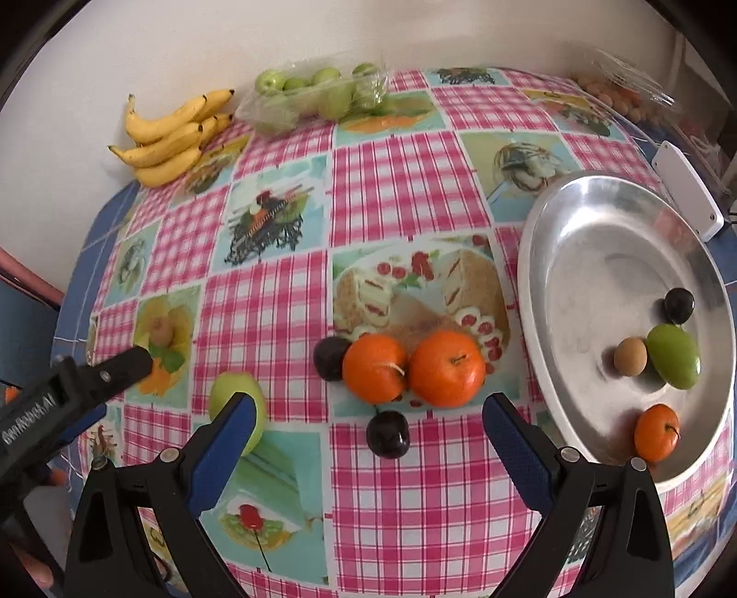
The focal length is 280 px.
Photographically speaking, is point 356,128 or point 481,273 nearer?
point 481,273

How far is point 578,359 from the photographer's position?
0.137 m

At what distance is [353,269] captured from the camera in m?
0.192

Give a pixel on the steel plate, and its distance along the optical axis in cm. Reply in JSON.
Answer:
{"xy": [585, 212], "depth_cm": 15.6}

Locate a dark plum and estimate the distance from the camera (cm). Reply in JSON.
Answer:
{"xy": [388, 434], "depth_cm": 13.3}

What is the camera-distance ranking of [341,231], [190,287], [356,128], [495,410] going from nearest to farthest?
[495,410], [341,231], [190,287], [356,128]

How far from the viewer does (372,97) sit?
9.21 inches

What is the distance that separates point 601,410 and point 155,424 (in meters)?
0.345

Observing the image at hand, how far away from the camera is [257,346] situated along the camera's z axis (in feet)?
0.627

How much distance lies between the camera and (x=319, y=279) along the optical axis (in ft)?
0.643

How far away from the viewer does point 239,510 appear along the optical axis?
0.491 feet

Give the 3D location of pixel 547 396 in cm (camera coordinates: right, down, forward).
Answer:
(8.6, 3.8, 11.1)

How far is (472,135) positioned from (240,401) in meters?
0.278

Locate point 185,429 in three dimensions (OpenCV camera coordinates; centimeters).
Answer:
(-14.8, 9.2, 18.1)

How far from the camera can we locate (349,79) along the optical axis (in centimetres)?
21.2

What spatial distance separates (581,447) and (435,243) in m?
0.155

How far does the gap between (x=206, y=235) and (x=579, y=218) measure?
33.6 centimetres

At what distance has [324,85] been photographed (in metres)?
0.216

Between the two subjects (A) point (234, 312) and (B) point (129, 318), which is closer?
(A) point (234, 312)
